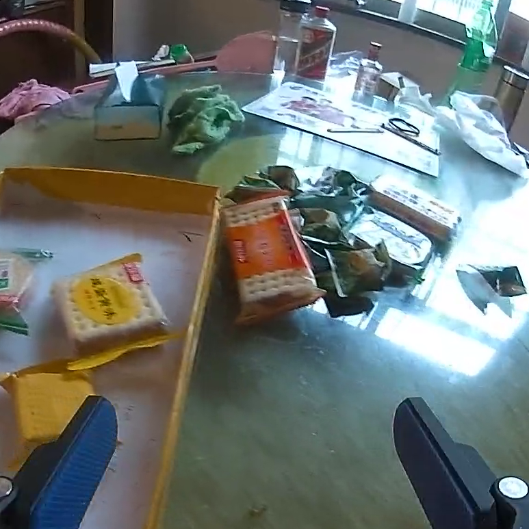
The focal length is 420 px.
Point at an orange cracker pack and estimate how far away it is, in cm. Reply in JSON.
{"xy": [271, 260], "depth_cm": 33.2}
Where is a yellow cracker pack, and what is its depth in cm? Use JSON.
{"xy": [107, 304], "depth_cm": 27.9}
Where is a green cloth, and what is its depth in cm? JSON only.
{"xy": [202, 116], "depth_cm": 50.4}
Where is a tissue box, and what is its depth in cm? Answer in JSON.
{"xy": [128, 102], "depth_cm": 47.9}
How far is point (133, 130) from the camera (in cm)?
50.0
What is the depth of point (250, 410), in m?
0.304
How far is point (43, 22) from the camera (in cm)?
116.0
